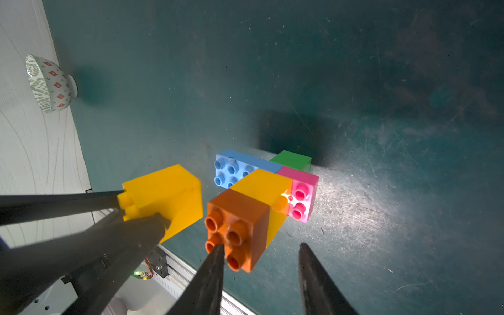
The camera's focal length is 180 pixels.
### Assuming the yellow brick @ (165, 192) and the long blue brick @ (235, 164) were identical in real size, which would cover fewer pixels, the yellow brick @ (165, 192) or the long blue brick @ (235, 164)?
the long blue brick

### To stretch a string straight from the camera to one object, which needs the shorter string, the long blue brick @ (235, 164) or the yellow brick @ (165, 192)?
the yellow brick

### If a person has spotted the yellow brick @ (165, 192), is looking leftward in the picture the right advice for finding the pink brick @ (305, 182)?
no

